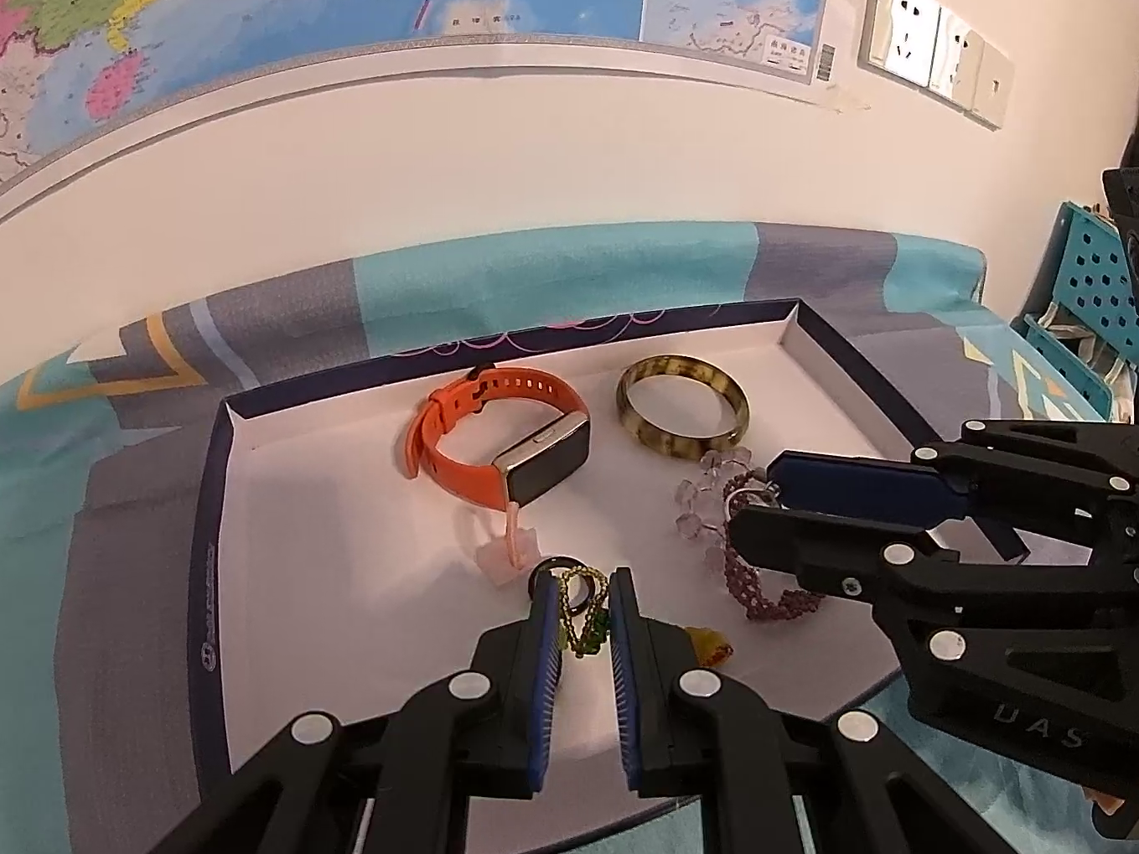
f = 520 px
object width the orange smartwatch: 6.7 centimeters
